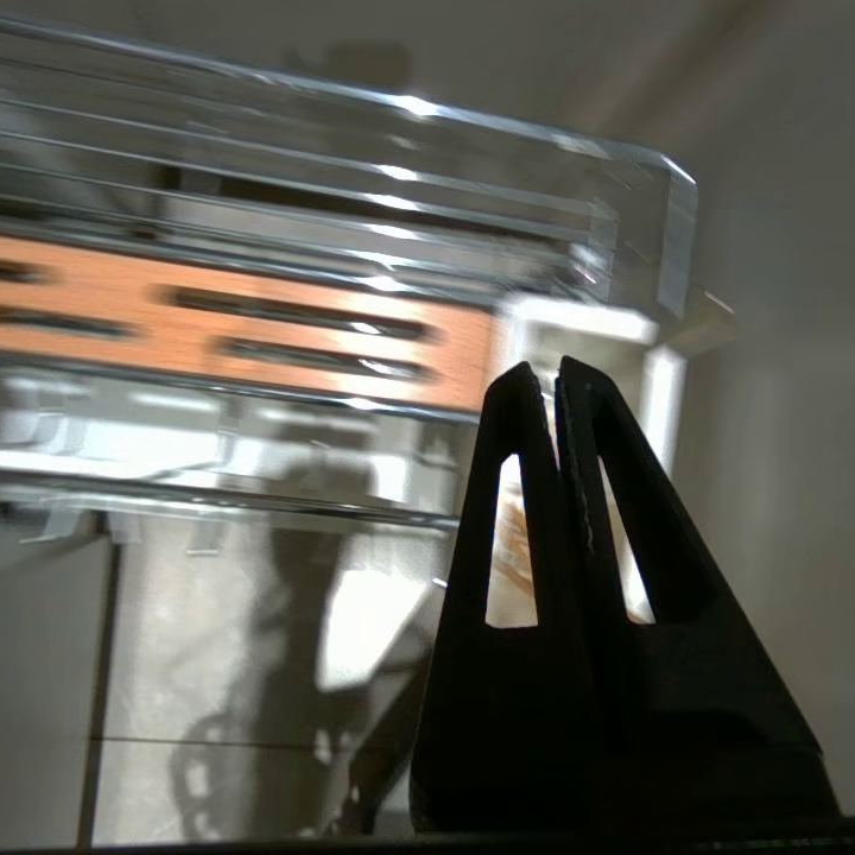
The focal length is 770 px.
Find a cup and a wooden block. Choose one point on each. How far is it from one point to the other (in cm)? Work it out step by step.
Cup: pixel (584, 327), depth ≈ 34.6 cm
Wooden block: pixel (108, 303), depth ≈ 31.7 cm
Gap in the image plane ≈ 20.1 cm
Depth gap = 34.6 − 31.7 = 2.9 cm
Straight-line distance = √(gap in the image plane² + depth gap²) = √(20.1² + 2.9²) = 20.3 cm
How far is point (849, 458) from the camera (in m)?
0.248
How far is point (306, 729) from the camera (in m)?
0.911
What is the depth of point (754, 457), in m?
0.303
